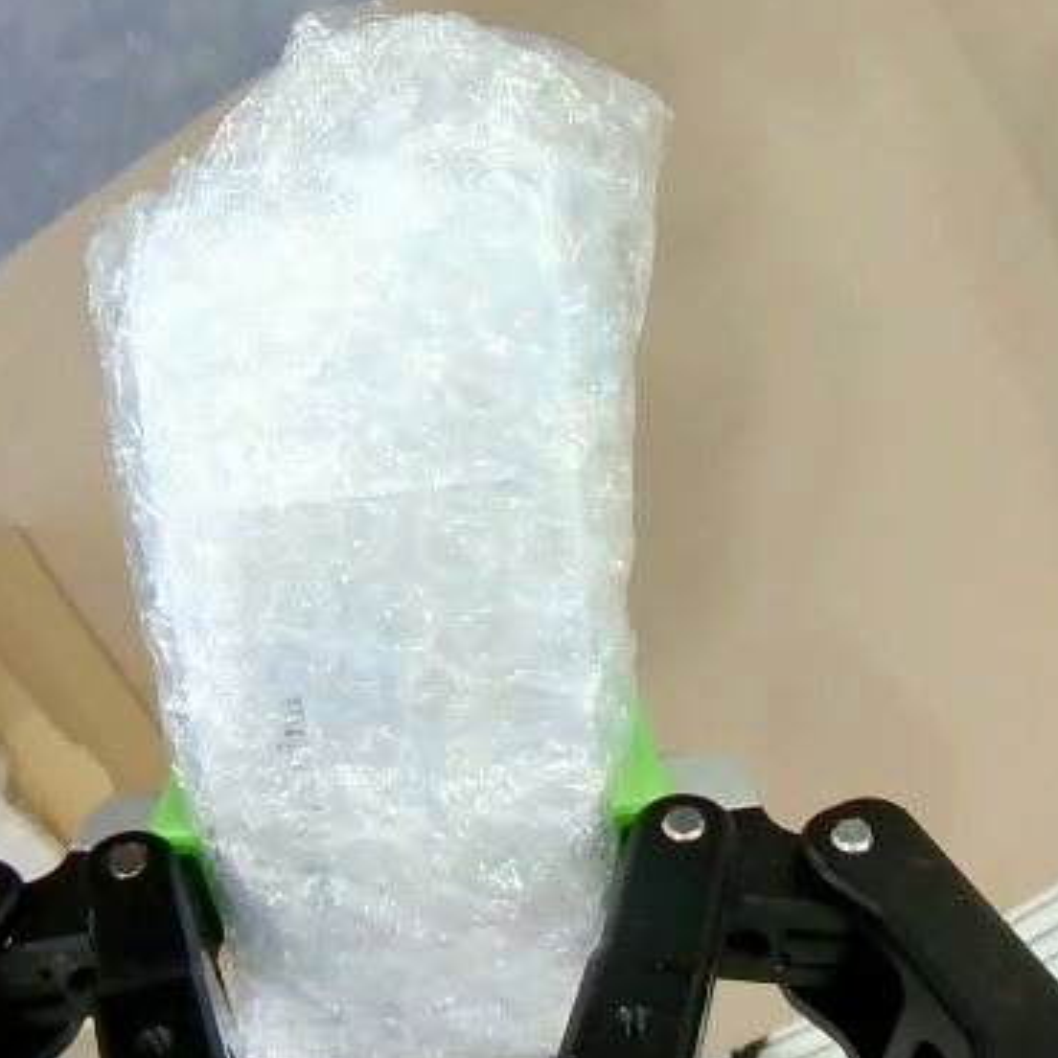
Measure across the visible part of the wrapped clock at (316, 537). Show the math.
Actual size ≈ 5.5 cm
Edges: (127, 527), (629, 555)
Size in the image = √((629 - 127)² + (555 - 527)²) = 503 px
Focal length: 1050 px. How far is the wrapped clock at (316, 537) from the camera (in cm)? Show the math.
Distance = focal length · actual size / size in the image = 1050 · 5.5 / 503 = 11.5 cm
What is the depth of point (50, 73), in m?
1.425
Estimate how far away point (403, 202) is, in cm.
10.2
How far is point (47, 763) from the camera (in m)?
0.550
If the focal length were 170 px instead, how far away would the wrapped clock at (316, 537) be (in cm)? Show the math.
Distance = focal length · actual size / size in the image = 170 · 5.5 / 503 = 1.9 cm
